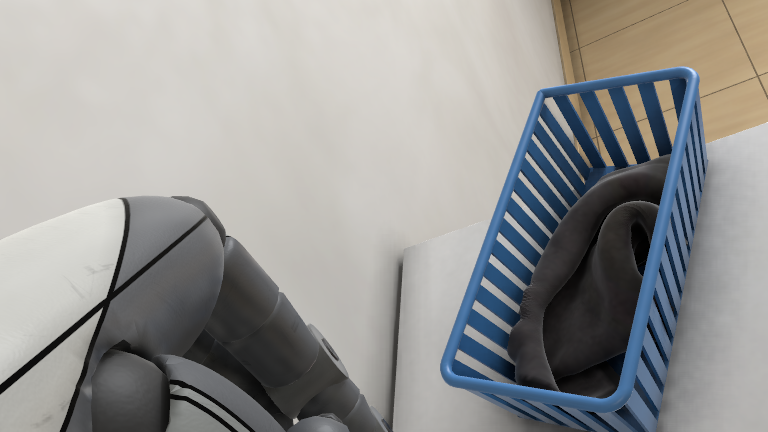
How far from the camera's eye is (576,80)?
1.86 meters

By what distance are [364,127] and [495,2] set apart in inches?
31.94

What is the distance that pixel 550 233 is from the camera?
1.866 ft

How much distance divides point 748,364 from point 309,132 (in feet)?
1.25

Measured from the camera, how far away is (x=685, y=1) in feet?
5.91

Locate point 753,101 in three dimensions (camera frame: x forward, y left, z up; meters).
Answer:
(1.491, -0.814, 0.252)

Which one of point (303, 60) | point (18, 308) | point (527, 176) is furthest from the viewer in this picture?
point (303, 60)

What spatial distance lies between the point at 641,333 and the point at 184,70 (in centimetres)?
34.6

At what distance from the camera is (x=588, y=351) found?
459 millimetres

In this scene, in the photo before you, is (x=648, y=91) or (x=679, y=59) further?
(x=679, y=59)

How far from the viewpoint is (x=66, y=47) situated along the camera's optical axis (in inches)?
15.59

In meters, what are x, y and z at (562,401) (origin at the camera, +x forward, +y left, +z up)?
(0.376, -0.099, -0.103)

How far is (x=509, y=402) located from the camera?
43.5cm

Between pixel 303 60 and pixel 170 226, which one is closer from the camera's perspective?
pixel 170 226

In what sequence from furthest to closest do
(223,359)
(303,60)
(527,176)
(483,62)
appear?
(483,62) → (303,60) → (527,176) → (223,359)

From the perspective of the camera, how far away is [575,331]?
476 mm

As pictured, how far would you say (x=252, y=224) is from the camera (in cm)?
48.9

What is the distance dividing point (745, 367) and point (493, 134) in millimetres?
692

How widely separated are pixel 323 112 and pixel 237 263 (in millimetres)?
499

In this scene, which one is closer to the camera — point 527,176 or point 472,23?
point 527,176

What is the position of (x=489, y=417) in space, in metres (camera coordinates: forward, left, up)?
(0.499, -0.078, -0.149)

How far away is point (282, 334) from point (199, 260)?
1.71 inches

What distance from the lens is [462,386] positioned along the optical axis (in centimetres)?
42.1
